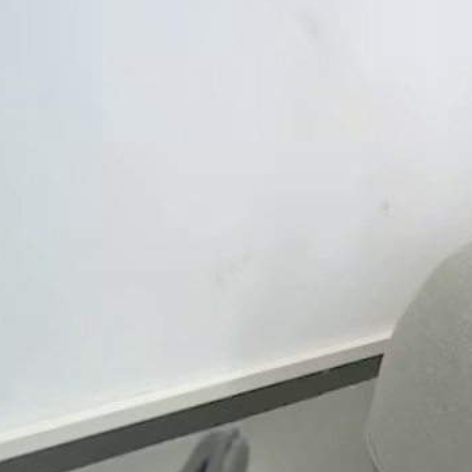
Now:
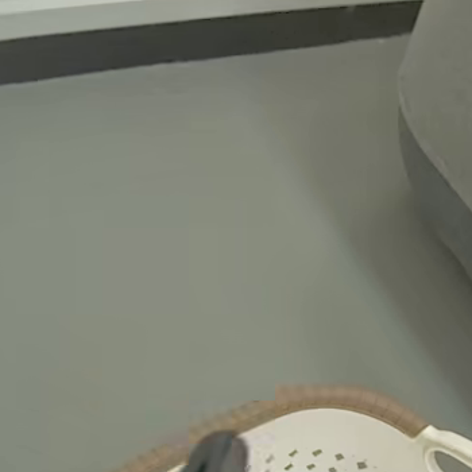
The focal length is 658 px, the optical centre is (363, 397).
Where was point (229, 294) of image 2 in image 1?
out of view
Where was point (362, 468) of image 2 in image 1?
out of view
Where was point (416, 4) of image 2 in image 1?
[377, 356]
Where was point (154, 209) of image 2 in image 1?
out of view
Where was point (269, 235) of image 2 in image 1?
out of view
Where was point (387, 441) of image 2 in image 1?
out of view
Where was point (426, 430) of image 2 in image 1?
out of view
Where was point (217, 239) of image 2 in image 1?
out of view
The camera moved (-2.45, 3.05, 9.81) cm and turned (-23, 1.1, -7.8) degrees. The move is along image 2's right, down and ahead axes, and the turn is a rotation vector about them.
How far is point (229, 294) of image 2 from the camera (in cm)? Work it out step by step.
In image 1: out of view, so can't triangulate
Depth ≈ 51.4 cm
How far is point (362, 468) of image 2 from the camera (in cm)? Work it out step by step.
In image 1: out of view, so can't triangulate
Depth ≈ 35.7 cm
